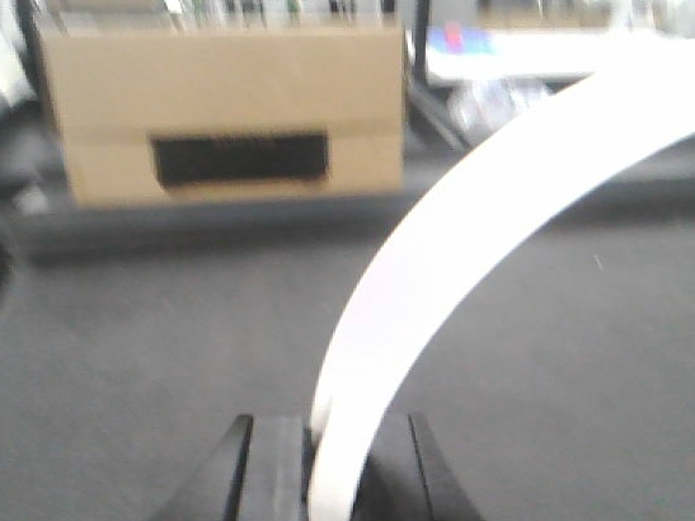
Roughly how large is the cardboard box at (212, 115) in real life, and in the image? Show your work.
Physical size ≈ 44.2 cm
Edges: (56, 117), (400, 113)
Size in pixels = √((400 - 56)² + (117 - 113)²) = 344 px
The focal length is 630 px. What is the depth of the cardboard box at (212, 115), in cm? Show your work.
Depth = focal length × physical size / size in pixels = 630 × 44.2 / 344 = 80.9 cm
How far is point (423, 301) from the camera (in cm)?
9.2
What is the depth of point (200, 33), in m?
0.775
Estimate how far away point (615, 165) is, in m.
0.086
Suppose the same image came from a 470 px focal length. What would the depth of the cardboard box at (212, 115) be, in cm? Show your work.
Depth = focal length × physical size / size in pixels = 470 × 44.2 / 344 = 60.4 cm
